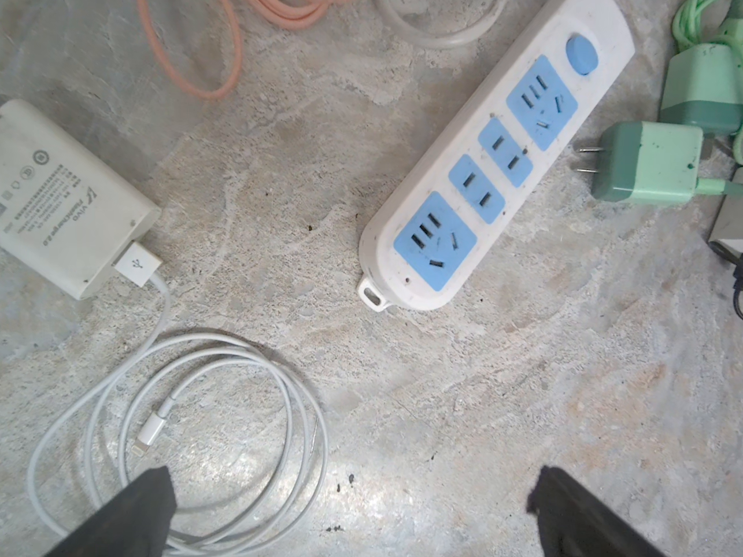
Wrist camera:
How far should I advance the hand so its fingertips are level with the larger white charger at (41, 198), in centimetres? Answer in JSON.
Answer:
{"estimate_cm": 7.9}
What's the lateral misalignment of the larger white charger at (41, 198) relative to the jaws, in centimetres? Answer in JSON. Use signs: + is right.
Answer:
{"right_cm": -12.0}
